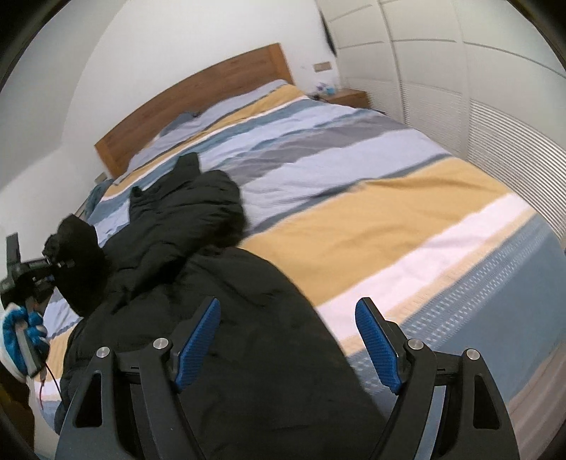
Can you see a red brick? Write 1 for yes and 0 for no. 0
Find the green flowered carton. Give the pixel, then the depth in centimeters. I can't answer that: there isn't a green flowered carton in the photo.
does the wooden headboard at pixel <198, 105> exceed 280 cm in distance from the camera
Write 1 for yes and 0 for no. 0
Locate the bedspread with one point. <389, 212>
